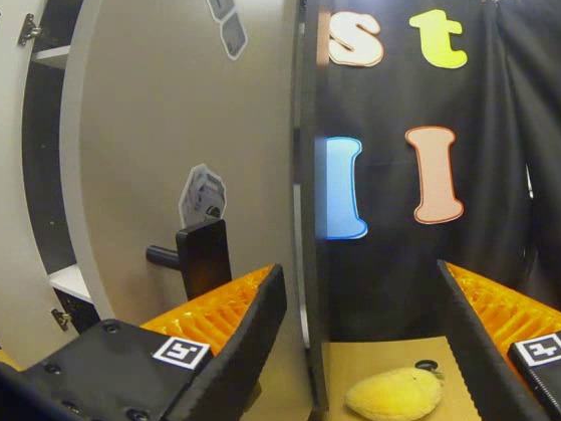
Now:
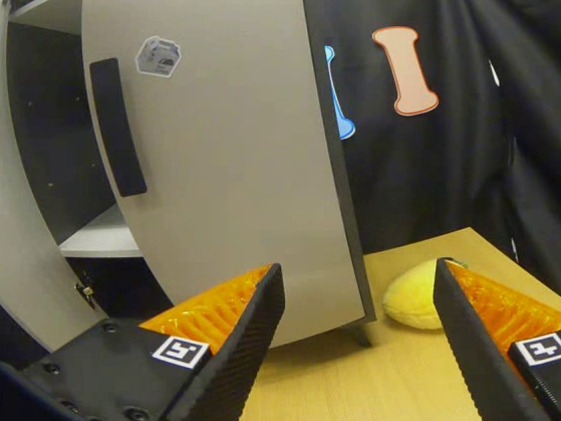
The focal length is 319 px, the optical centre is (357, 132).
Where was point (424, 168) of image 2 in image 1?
[432, 276]
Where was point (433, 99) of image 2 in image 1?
[457, 209]
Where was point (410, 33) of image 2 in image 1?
[448, 134]
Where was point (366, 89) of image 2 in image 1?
[388, 192]
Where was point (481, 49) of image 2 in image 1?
[520, 158]
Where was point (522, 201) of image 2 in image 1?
hidden
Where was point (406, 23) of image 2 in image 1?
[446, 122]
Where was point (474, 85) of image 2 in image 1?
[505, 197]
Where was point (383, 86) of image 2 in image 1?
[407, 190]
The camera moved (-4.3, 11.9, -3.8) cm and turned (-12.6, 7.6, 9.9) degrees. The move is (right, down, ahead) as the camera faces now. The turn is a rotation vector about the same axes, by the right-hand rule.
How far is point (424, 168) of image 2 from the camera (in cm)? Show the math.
Match in image 1: (432, 276)
Lens distortion: too large to triangulate
Depth: about 95.8 cm
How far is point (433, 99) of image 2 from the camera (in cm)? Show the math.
Match in image 1: (457, 209)
Lens distortion: too large to triangulate
Depth: about 96.9 cm
